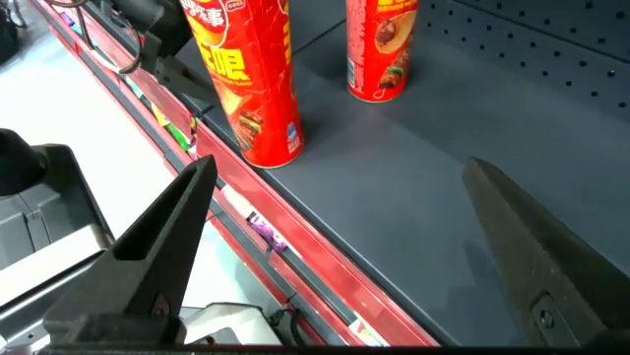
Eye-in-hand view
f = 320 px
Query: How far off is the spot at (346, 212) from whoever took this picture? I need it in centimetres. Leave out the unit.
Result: 28
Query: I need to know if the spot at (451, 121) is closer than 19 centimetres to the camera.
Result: no
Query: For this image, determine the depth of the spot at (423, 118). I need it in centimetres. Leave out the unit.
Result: 34
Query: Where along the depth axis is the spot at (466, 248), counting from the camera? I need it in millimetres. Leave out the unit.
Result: 258
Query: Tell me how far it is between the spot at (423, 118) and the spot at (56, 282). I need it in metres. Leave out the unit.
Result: 0.49
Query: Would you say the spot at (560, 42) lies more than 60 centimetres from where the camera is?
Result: no
